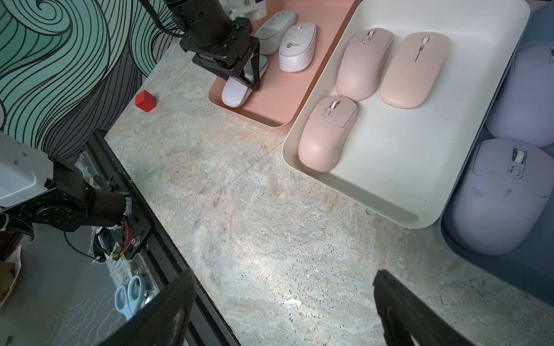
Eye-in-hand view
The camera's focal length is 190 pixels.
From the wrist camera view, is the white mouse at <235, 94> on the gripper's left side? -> yes
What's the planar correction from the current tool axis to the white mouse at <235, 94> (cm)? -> Shift 8.5 centimeters left and 4.7 centimeters up.
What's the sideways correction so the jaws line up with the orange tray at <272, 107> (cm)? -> Maybe 1.8 centimeters left.
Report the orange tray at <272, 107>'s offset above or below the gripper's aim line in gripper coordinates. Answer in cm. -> You'd move 2.8 centimeters up.
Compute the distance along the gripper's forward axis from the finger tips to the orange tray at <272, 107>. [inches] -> 11.7 inches.
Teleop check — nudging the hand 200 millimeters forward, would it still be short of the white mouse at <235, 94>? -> yes
